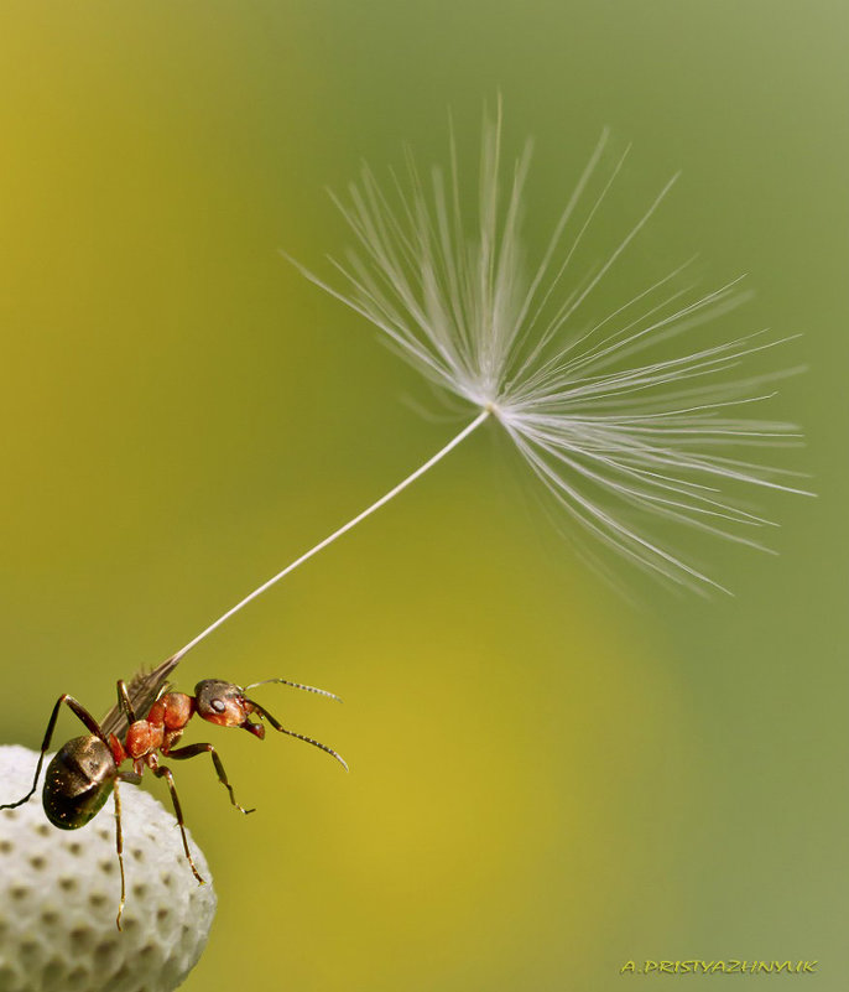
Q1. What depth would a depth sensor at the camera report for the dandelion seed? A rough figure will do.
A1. 3 cm

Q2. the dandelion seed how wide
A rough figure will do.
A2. 1 cm

